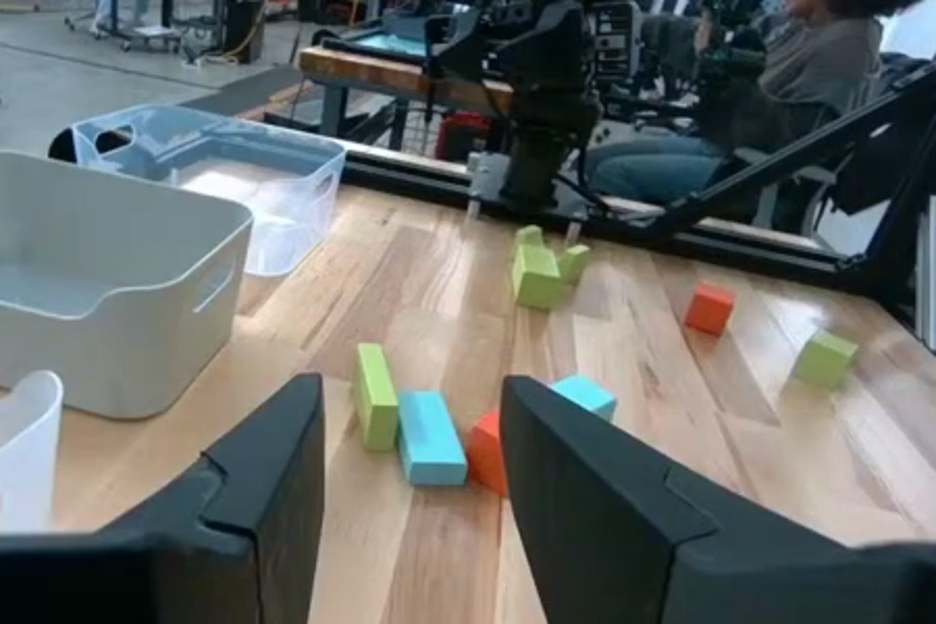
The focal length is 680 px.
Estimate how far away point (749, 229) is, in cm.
76.9
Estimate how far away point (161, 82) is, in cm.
474.2
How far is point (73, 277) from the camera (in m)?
0.465
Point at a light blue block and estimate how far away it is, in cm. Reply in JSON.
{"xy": [431, 444], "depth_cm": 34.4}
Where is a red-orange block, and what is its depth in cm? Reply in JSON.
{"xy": [477, 454], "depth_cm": 34.4}
